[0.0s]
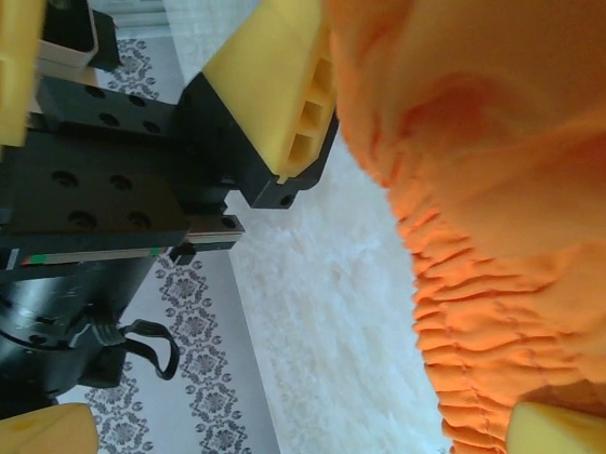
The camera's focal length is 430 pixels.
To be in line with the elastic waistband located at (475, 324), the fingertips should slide 4cm to the right.
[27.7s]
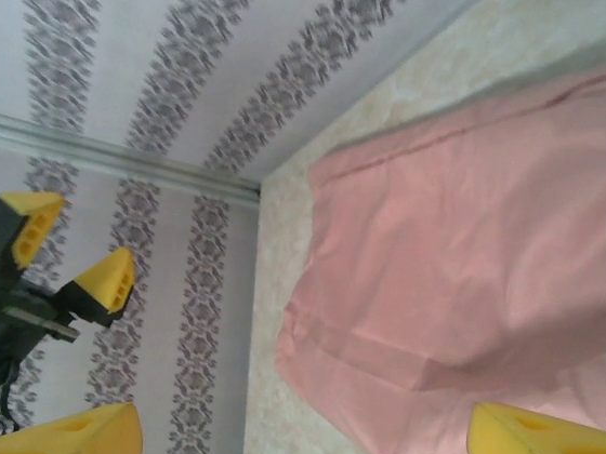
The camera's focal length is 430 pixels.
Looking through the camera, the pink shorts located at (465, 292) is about 34cm away.
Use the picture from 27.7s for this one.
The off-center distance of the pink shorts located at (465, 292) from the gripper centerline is 13cm to the right.
